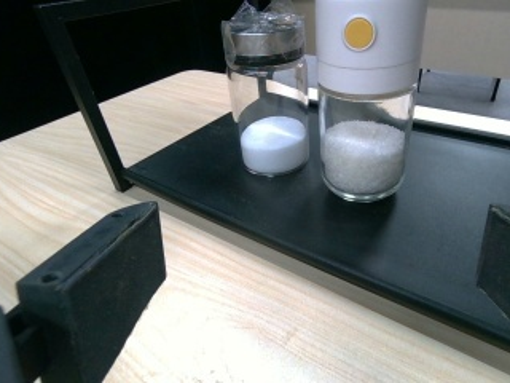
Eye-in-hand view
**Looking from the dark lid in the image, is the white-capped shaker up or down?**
Down.

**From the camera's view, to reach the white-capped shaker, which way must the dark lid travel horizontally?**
Right.

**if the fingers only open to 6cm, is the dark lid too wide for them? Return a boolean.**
False

